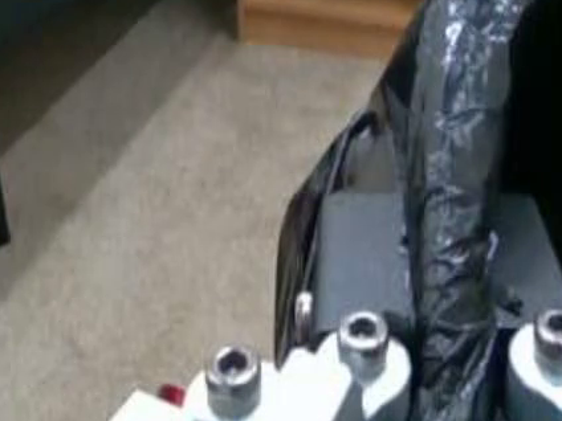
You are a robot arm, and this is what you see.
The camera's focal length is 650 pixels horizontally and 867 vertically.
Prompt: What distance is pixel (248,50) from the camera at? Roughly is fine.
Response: 127 cm

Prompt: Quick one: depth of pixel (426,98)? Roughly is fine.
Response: 10 cm

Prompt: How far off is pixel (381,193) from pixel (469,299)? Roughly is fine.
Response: 3 cm

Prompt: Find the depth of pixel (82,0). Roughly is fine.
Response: 143 cm

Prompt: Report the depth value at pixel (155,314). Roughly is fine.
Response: 75 cm

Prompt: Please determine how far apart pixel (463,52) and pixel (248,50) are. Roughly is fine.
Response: 120 cm

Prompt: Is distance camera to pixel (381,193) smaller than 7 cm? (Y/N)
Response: N

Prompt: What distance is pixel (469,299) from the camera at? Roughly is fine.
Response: 9 cm

